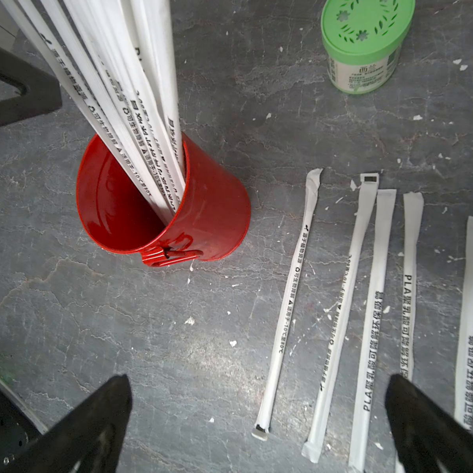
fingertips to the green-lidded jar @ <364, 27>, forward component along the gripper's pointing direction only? 0.190m.
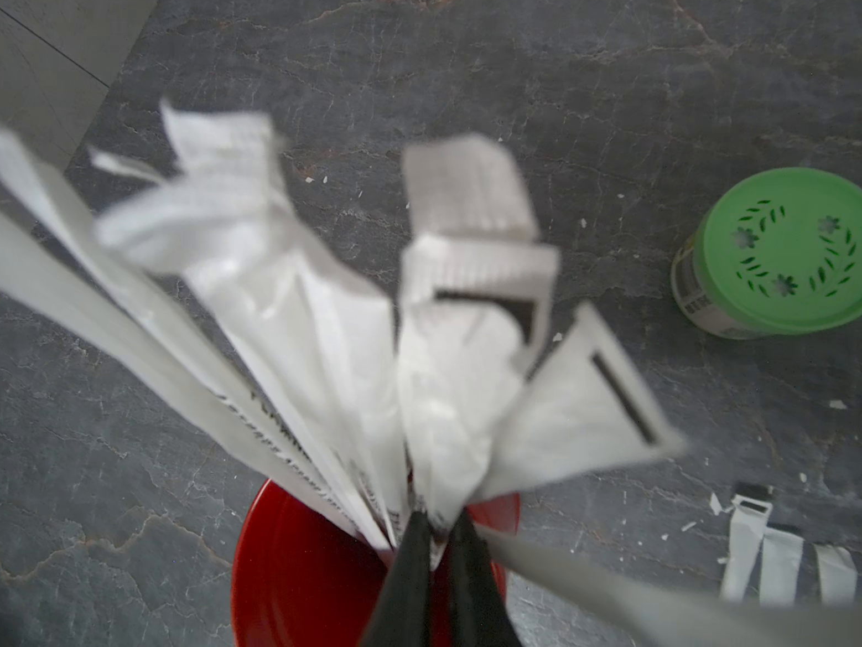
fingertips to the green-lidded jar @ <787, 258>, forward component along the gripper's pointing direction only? 0.092m.
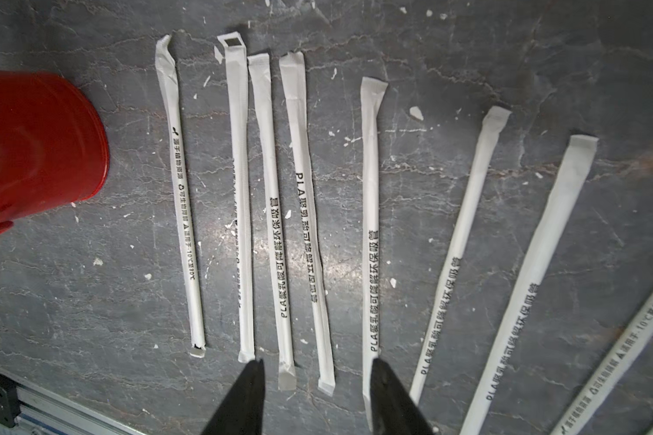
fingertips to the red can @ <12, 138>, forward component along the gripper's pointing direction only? 0.102m.
